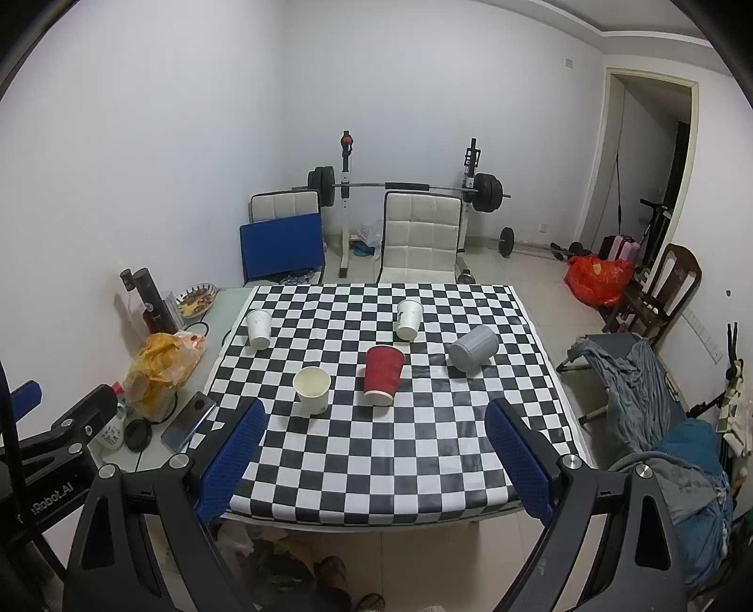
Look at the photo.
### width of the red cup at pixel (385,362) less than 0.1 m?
Yes.

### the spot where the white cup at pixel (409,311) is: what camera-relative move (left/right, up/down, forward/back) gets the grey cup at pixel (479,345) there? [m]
Left 0.161 m, then up 0.084 m, then forward 0.107 m.

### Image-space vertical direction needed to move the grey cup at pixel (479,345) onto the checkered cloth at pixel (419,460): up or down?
Down.

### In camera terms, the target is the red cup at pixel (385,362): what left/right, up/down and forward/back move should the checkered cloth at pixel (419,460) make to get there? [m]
Left 0.066 m, then up 0.190 m, then forward 0.095 m.

